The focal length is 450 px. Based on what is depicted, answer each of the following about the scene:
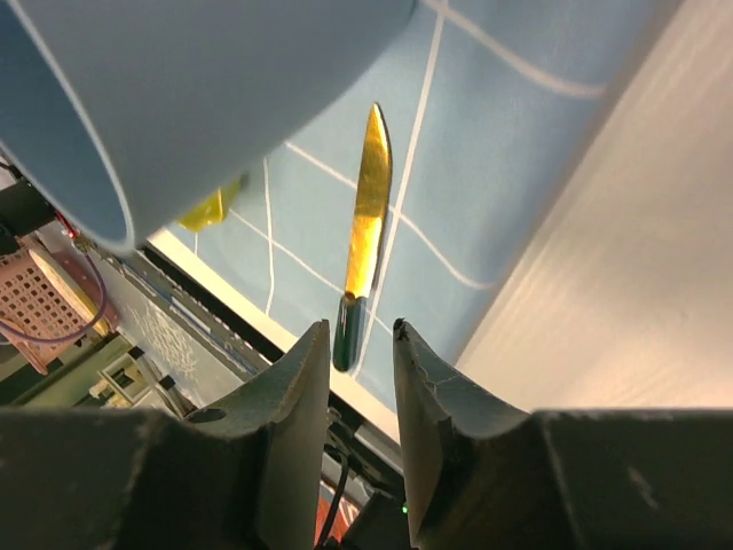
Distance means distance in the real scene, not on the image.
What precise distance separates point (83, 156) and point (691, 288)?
17.4 cm

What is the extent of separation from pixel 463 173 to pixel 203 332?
1.478 feet

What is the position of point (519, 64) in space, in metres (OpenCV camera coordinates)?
(0.040, -0.055, 0.115)

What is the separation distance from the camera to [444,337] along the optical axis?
0.716ft

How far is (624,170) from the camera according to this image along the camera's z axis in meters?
0.124

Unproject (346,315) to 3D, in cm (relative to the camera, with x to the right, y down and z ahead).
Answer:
(-1.2, 2.3, 26.1)

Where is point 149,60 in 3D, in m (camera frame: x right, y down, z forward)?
(-0.032, -0.032, 0.065)

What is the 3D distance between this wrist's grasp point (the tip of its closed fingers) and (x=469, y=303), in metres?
0.061

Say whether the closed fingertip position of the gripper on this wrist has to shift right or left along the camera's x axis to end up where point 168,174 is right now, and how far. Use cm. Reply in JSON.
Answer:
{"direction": "left", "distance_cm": 3.2}

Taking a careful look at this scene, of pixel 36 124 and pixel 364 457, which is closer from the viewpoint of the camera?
pixel 36 124

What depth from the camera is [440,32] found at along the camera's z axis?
0.426 ft

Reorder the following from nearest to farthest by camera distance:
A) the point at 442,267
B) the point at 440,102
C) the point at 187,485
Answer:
the point at 187,485
the point at 440,102
the point at 442,267

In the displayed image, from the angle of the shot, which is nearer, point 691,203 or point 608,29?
point 608,29

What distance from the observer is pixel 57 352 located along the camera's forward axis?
1.043m

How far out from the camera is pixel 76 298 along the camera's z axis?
81.6cm

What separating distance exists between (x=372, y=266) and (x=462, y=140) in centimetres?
9.5

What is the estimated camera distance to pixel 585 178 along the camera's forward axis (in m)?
0.132

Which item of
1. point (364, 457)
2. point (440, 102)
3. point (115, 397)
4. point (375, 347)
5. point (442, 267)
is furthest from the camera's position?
point (115, 397)

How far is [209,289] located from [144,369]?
68.8cm

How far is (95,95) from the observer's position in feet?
0.199

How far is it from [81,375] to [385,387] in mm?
5285

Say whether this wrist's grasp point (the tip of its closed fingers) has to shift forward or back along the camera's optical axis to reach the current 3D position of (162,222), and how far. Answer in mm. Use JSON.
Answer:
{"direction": "back", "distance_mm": 61}

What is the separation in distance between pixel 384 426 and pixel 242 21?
326 millimetres

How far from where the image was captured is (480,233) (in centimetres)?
16.1

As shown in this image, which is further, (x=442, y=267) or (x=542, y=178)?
(x=442, y=267)

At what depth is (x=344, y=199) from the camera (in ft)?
0.686

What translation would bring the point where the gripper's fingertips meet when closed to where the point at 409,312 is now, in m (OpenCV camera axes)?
(0.024, 0.001, 0.077)
